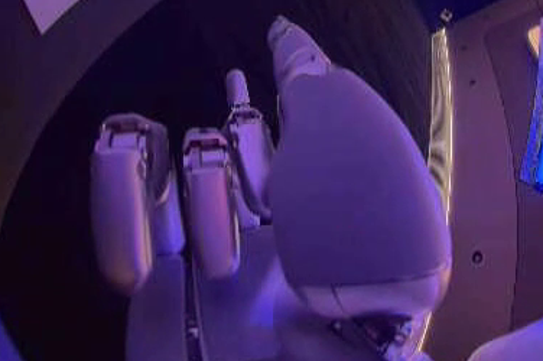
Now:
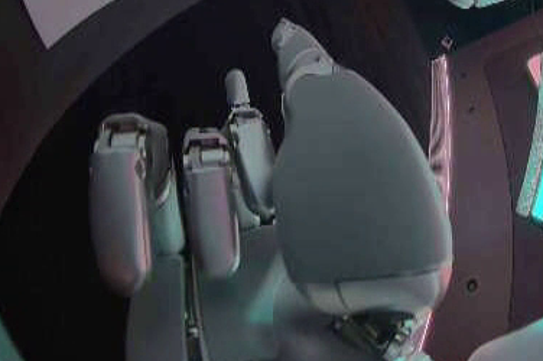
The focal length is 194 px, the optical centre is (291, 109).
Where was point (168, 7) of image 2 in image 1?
out of view
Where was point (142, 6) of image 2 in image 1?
out of view
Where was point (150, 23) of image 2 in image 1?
[143, 4]
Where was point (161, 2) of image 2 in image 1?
out of view
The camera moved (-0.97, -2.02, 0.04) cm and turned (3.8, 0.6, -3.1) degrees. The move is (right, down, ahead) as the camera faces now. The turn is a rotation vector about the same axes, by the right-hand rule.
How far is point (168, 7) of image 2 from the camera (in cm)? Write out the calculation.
In image 1: out of view, so can't triangulate
Depth ≈ 21.5 cm
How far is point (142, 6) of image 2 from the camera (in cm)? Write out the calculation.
In image 1: out of view, so can't triangulate
Depth ≈ 16.8 cm
